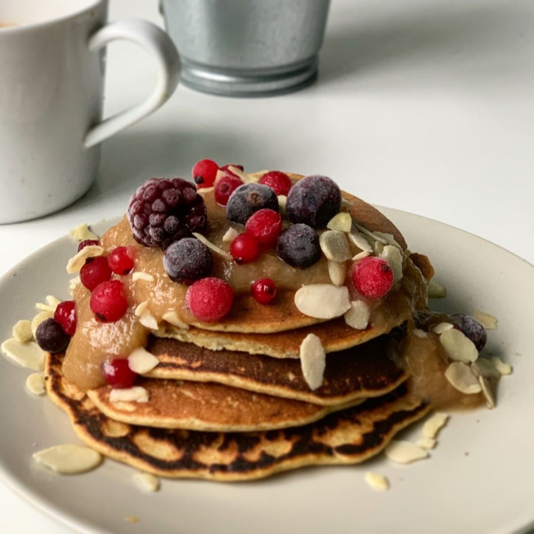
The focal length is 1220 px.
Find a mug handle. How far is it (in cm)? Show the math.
Location: (162, 82)
Opposite edges: (102, 140), (152, 24)
Apparent size = sqrt((152 - 102)^2 + (140 - 24)^2) = 126 px
True size ≈ 5.1 cm
Distance from the camera = focal length * true size / apparent size = 1220 * 5.1 / 126 = 49.4 cm
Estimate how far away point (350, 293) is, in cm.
36.1
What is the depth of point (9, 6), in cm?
52.9
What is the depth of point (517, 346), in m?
0.380
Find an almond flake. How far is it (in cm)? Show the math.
Location: (68, 459)
Opposite edges: (32, 457), (101, 460)
Apparent size = sqrt((101 - 32)^2 + (460 - 457)^2) = 69 px
True size ≈ 1.9 cm
Distance from the camera = focal length * true size / apparent size = 1220 * 1.9 / 69 = 33.6 cm
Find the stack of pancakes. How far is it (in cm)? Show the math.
Location: (259, 389)
Opposite edges: (80, 437), (404, 346)
Apparent size = sqrt((404 - 80)^2 + (437 - 346)^2) = 337 px
True size ≈ 9.7 cm
Distance from the camera = focal length * true size / apparent size = 1220 * 9.7 / 337 = 35.1 cm
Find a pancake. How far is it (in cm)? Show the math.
Location: (238, 449)
Opposite edges: (74, 430), (422, 417)
Apparent size = sqrt((422 - 74)^2 + (430 - 417)^2) = 348 px
True size ≈ 9.9 cm
Distance from the camera = focal length * true size / apparent size = 1220 * 9.9 / 348 = 34.7 cm
